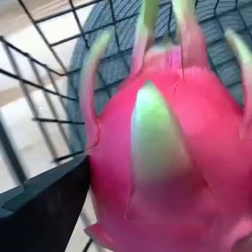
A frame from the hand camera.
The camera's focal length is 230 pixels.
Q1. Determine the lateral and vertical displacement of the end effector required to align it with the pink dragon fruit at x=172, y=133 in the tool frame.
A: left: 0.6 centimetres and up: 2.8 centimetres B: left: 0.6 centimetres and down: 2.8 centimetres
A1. A

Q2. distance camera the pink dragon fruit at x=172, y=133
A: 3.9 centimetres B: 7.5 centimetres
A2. B

